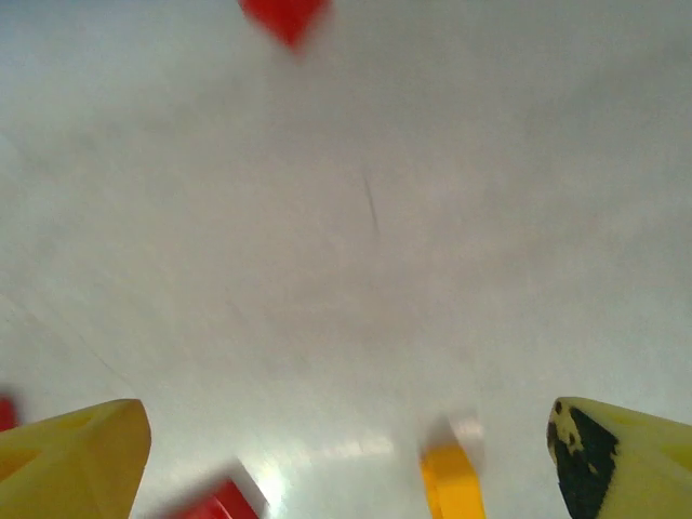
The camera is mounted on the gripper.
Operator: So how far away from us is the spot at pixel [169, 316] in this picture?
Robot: 22.0 cm.
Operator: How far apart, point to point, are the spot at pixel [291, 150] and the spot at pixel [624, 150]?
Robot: 16.8 cm.
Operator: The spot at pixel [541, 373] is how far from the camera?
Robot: 22.0 cm.
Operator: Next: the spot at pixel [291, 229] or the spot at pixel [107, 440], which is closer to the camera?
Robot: The spot at pixel [107, 440].
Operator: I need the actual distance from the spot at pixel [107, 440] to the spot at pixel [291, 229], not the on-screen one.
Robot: 14.7 cm.
